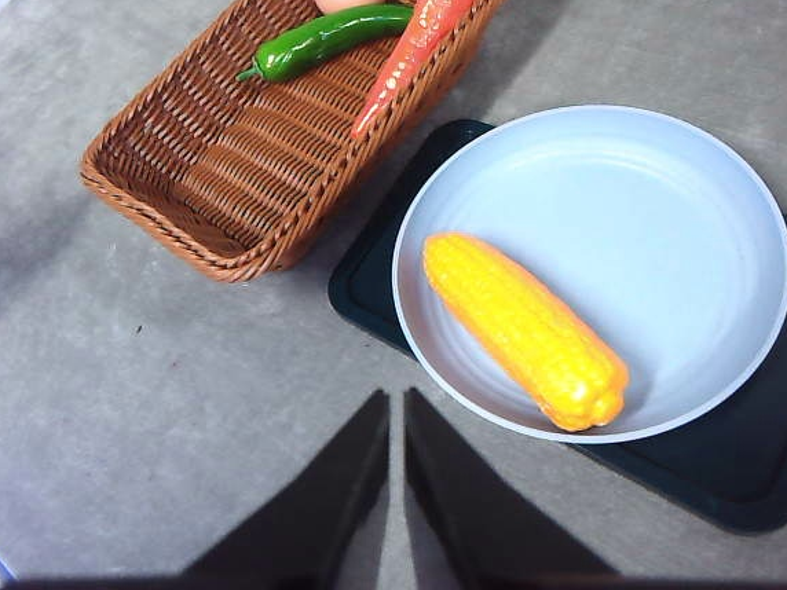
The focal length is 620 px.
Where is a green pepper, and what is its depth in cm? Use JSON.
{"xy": [326, 40], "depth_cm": 47.2}
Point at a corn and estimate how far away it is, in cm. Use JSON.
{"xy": [526, 329], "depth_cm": 29.6}
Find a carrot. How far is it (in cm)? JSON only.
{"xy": [418, 40], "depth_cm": 40.8}
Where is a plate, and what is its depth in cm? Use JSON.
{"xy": [713, 191], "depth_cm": 33.6}
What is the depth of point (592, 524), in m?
0.289
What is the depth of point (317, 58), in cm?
47.8
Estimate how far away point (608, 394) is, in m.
0.274
